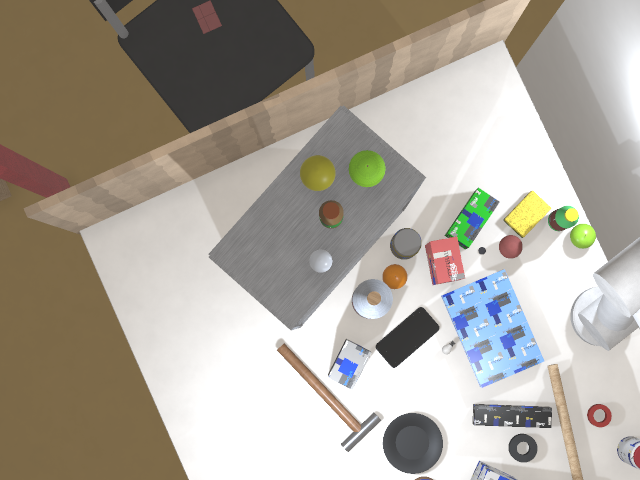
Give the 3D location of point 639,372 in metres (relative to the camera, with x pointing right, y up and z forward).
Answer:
(0.768, -0.319, 2.704)

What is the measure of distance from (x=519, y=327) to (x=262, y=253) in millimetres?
837

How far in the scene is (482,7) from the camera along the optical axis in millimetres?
2333

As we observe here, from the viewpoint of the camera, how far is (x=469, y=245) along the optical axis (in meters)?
2.654

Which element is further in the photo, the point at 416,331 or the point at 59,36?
the point at 59,36

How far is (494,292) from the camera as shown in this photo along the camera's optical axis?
2.692 m

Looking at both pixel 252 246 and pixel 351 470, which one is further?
pixel 351 470

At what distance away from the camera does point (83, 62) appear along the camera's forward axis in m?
3.720

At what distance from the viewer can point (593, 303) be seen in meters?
2.572

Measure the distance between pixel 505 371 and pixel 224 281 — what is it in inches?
27.89

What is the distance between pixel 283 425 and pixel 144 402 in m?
1.054

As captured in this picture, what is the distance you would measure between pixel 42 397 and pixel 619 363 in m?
1.886

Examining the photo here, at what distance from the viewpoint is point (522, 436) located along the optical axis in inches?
105.43

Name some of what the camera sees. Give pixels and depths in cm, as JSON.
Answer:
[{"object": "phone", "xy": [407, 337], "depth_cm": 270.8}, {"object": "box", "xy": [472, 218], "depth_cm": 265.8}]

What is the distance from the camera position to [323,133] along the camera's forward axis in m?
2.130

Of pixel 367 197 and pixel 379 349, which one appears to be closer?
pixel 367 197

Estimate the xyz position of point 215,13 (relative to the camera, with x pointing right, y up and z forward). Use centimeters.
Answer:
(-30.3, 65.6, 325.6)

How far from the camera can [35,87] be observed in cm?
371.6
